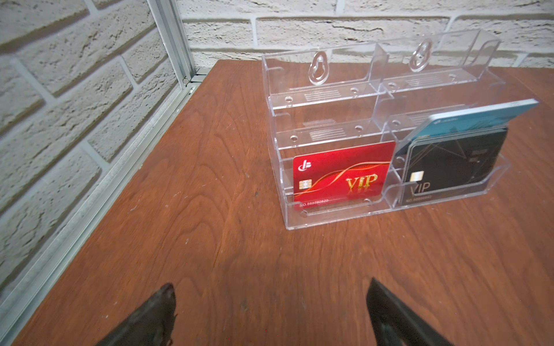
Horizontally speaking, is the teal card near column 473, row 118 between the red VIP card near column 341, row 175 and the right edge of the image? Answer: Yes.
Is the teal card near column 473, row 118 closer to the image's left edge than to its right edge? Answer: No.
After a horizontal flip of the image, would the black VIP card near column 455, row 161 sit on the right side of the red VIP card near column 341, row 175? Answer: No.
From the camera's perspective, should a hand pushing the black VIP card near column 455, row 161 sideways away from the gripper start on its left or right side? Answer: Left.
